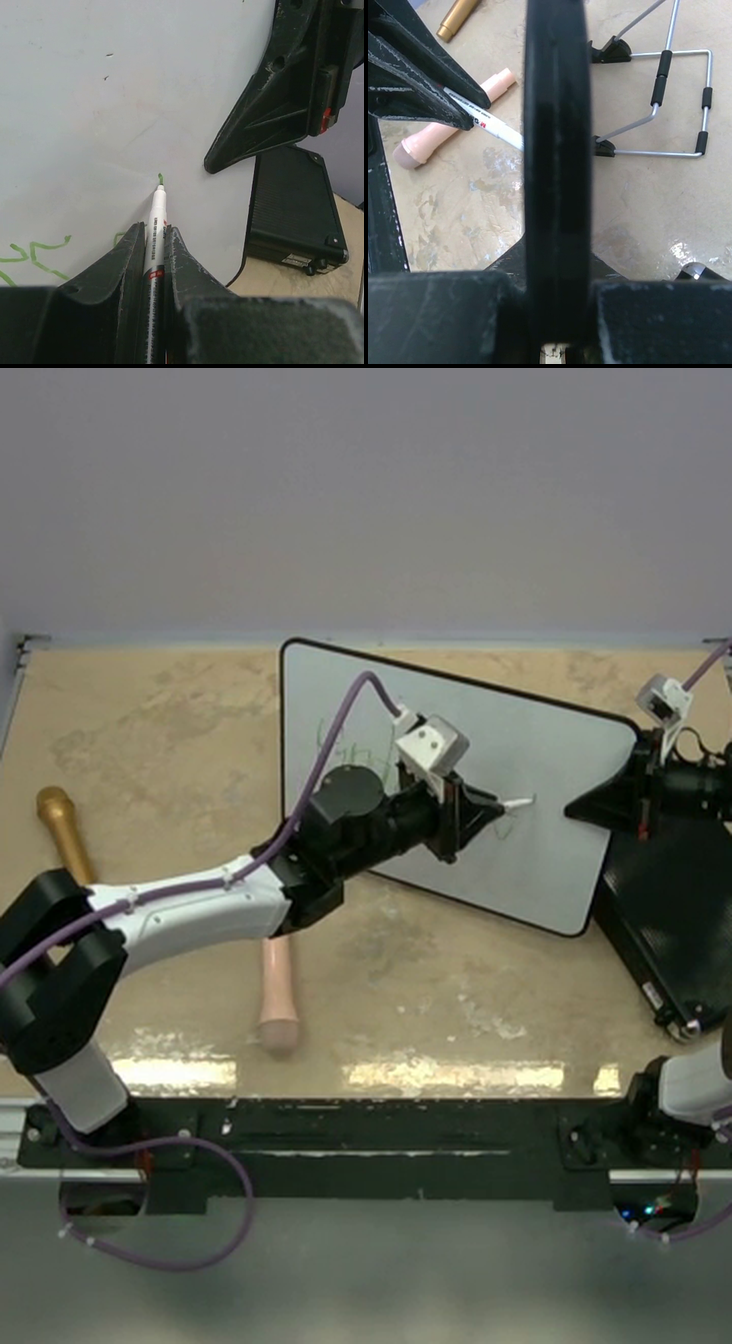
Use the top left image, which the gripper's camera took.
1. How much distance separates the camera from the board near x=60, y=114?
13.3 centimeters, roughly.
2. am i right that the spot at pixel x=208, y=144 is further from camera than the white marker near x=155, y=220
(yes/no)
Yes
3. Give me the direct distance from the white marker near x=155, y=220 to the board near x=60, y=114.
Roughly 6.5 centimeters.
